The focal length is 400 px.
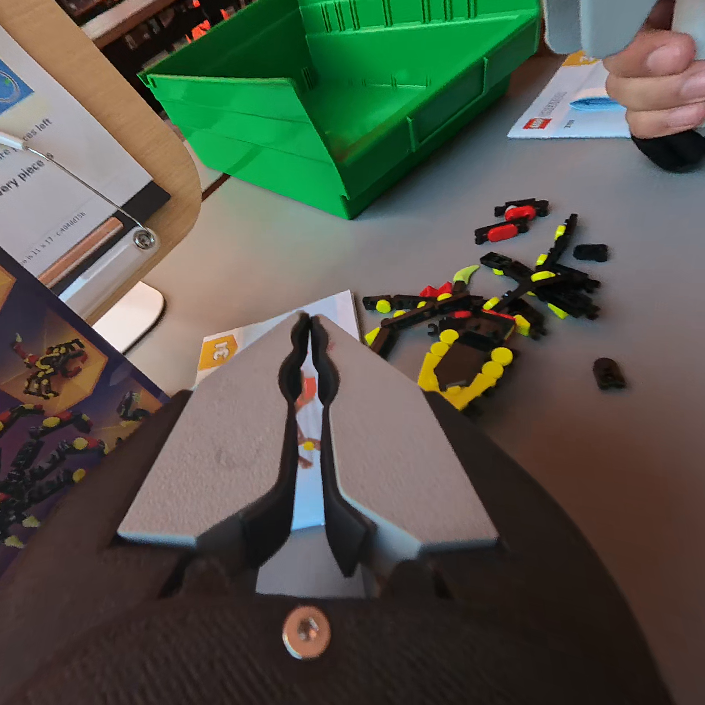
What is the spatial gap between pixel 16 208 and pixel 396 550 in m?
0.255

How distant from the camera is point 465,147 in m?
0.319

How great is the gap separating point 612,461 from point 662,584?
0.040m

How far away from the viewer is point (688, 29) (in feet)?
0.666

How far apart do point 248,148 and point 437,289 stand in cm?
21.6

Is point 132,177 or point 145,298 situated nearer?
point 132,177

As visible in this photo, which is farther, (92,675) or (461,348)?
(461,348)

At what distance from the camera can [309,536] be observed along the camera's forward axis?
0.166 meters

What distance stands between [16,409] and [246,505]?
137 millimetres

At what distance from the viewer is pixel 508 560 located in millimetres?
64

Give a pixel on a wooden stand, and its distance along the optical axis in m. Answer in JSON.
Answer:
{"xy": [124, 124], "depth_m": 0.235}

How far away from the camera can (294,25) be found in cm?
45.5

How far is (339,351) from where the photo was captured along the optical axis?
11.0cm

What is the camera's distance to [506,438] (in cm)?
17.3

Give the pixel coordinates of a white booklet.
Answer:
[227,346]

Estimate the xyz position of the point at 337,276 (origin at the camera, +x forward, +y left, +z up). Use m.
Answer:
(0.266, 0.012, 0.050)

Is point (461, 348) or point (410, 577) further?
point (461, 348)

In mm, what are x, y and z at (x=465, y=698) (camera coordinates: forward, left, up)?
(46, -12, -39)

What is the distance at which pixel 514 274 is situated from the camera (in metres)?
0.215
